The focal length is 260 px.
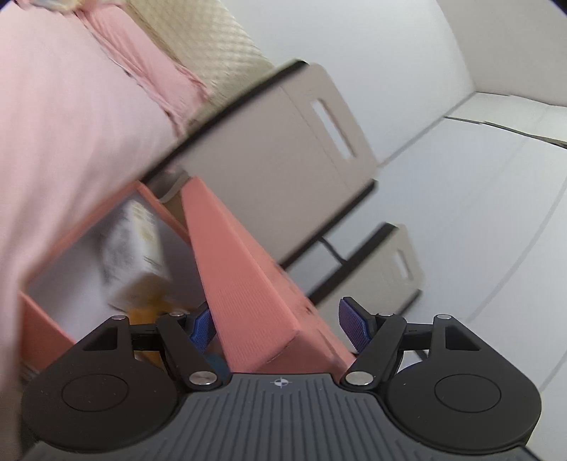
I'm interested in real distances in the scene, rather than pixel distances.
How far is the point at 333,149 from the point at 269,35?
1027mm

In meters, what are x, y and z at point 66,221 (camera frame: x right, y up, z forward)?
(-0.162, 0.012, 0.150)

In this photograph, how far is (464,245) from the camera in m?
0.836

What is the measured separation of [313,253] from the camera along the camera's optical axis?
55.01 inches

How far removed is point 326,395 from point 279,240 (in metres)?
0.480

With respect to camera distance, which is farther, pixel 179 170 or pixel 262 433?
pixel 179 170

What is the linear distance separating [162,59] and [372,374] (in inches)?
39.42

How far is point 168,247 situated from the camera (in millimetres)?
403

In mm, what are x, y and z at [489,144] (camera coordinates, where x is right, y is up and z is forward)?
(1148, 516, 1067)

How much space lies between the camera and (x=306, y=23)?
107.6cm

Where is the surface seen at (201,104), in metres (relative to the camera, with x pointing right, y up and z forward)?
(-0.332, 0.549, 0.962)

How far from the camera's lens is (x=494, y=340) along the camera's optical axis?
1.785 ft

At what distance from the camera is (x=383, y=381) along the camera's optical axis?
61 millimetres

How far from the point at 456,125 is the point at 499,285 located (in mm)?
1265

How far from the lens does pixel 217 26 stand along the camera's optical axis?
0.901 metres

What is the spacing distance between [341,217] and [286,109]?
0.256m

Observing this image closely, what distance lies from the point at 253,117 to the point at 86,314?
0.402 m

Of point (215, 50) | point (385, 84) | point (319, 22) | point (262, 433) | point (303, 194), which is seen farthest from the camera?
point (385, 84)

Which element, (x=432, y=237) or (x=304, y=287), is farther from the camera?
(x=304, y=287)

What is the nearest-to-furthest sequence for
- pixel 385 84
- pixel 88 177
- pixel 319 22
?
pixel 88 177 → pixel 319 22 → pixel 385 84

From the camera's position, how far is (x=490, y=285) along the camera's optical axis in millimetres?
662

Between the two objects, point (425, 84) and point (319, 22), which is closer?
point (319, 22)

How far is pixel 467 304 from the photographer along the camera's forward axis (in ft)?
2.238
